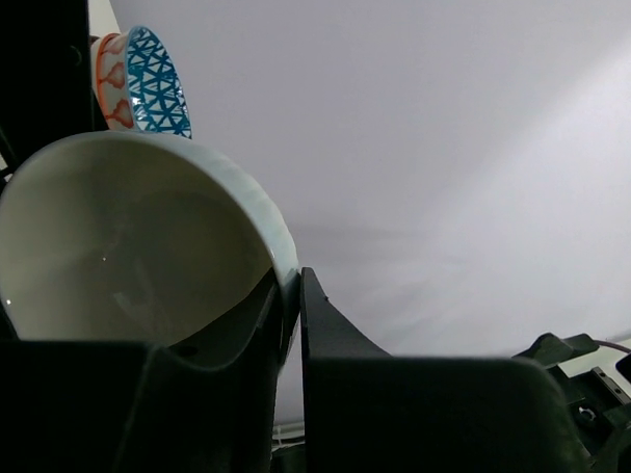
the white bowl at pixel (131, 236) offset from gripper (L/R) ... left by 6 centimeters
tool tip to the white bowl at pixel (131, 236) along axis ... 2 centimeters
